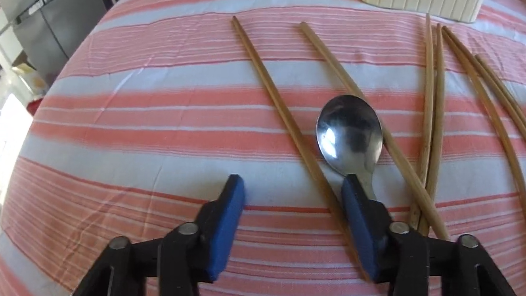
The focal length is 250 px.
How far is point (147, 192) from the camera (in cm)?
12.1
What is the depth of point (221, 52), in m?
0.19
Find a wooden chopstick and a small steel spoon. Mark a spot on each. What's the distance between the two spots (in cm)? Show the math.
Wooden chopstick: pixel (426, 204), depth ≈ 10.6 cm
Small steel spoon: pixel (349, 126), depth ≈ 12.1 cm
Offset in the image plane ≈ 5.7 cm
Depth offset = 12.1 - 10.6 = 1.5 cm
Total distance = √(offset in the image plane² + depth offset²) = √(5.7² + 1.5²) = 5.9 cm
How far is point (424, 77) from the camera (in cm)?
16.5
